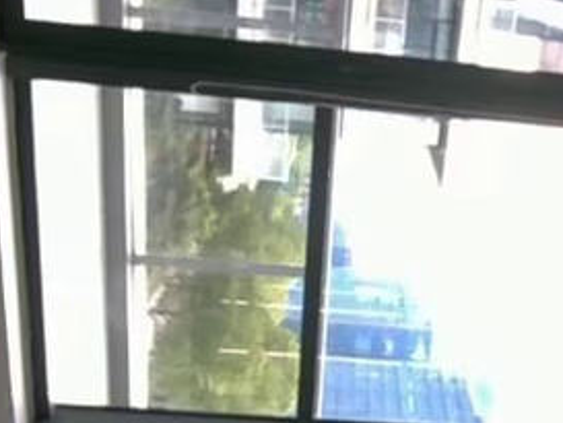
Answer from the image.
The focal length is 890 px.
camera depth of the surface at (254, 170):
2.29 m
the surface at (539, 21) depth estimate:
2.10 m
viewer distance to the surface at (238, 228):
2.33 m
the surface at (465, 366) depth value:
2.34 m
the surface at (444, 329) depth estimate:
2.33 m
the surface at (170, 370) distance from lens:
2.46 m
